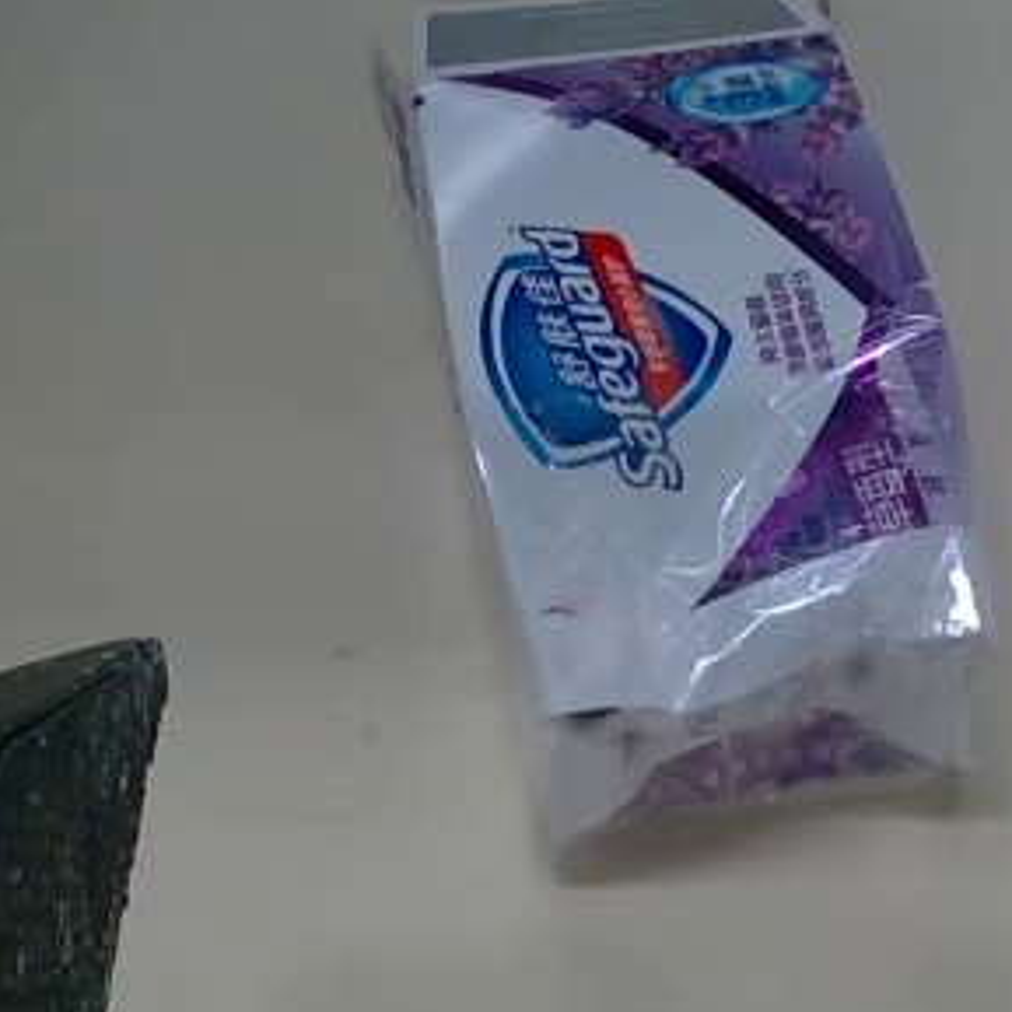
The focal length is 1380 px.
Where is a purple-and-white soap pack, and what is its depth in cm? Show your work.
Pixel: (709, 372)
Edges: (473, 443), (947, 334)
Size in pixels = √((947 - 473)² + (443 - 334)²) = 486 px
Real size ≈ 5.9 cm
Distance from the camera = focal length · real size / size in pixels = 1380 · 5.9 / 486 = 16.8 cm
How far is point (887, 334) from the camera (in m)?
0.17
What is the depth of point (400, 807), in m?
0.16
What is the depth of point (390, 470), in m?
0.19
